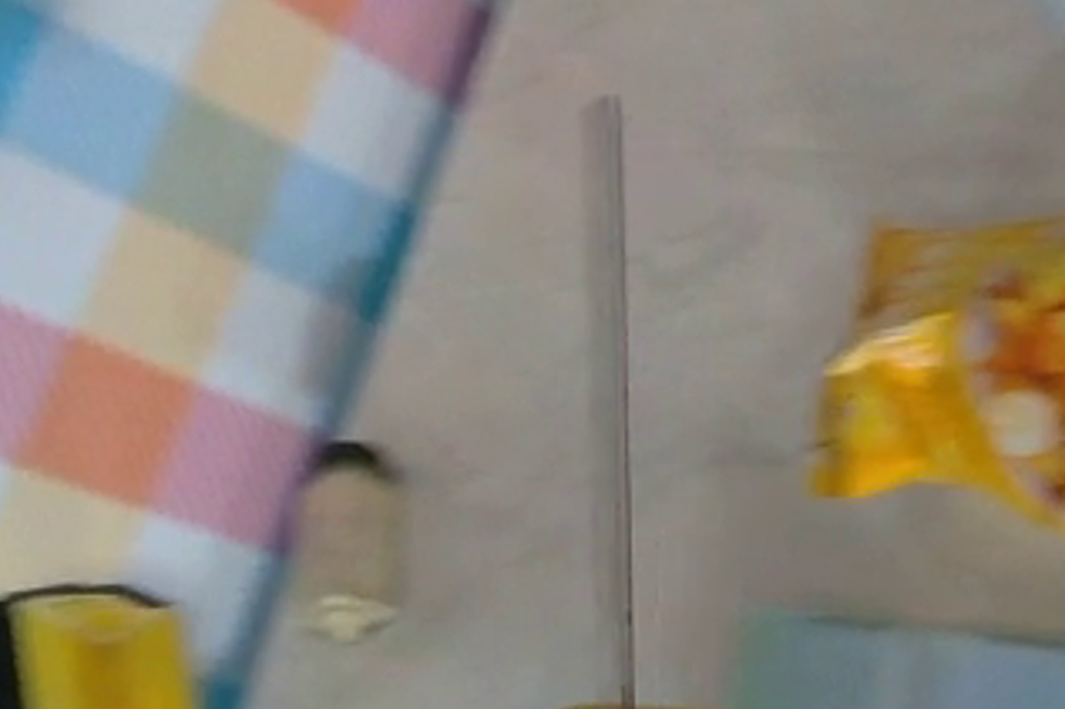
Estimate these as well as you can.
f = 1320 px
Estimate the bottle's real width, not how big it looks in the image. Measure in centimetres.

Approximately 6.6 cm.

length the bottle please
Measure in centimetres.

Around 11.3 cm long.

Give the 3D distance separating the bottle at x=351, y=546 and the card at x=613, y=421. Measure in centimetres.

About 17.7 cm.

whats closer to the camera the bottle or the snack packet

That would be the snack packet.

